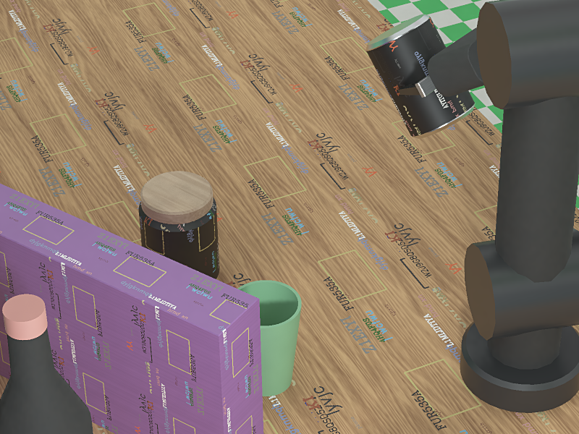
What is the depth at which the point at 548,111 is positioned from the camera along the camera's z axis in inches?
53.77

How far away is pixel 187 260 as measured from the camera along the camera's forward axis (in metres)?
1.640

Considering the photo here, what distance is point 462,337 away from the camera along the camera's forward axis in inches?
61.93

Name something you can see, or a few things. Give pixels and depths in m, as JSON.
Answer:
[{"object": "jar", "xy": [181, 220], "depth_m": 1.613}]

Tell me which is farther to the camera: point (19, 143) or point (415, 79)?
point (19, 143)

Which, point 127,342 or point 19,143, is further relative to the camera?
point 19,143

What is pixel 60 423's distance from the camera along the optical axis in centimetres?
124.3

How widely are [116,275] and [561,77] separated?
1.307 ft

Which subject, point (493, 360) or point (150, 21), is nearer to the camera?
point (493, 360)

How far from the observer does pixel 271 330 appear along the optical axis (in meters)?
1.498

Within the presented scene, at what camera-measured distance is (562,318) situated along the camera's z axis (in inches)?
58.70

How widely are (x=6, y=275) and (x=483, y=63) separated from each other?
0.454 meters

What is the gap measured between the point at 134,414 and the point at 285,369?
0.147 metres

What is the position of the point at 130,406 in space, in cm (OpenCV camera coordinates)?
(-13.8, 16.5, 148.5)

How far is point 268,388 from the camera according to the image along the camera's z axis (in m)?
1.552

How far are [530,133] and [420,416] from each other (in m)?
0.302

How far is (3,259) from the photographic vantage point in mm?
1480

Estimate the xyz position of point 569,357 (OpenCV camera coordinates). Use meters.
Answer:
(0.253, 0.127, 1.544)
